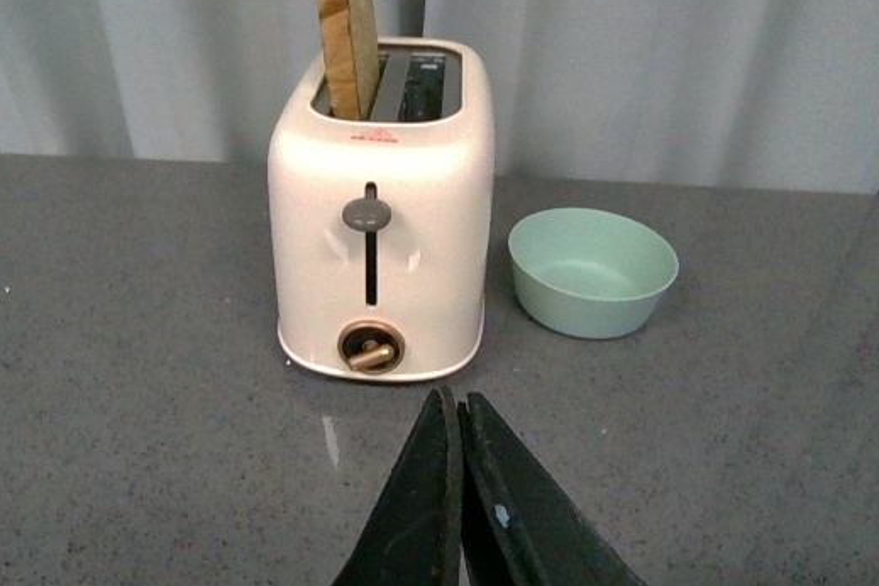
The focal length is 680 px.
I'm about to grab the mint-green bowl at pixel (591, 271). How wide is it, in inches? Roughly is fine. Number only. 5
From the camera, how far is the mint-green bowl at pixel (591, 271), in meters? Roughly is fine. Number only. 0.54
